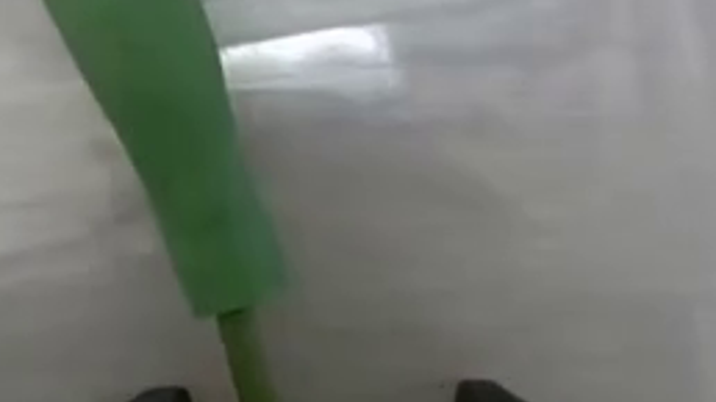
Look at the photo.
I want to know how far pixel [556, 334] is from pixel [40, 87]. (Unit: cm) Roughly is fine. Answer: 6 cm
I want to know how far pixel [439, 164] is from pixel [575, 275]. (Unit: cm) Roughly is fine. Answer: 2 cm
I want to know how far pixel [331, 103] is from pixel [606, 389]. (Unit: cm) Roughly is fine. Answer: 5 cm
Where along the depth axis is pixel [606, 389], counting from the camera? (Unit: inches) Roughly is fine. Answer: 4 in
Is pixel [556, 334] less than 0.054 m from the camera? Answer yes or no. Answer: No
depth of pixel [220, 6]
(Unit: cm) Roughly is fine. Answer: 10 cm
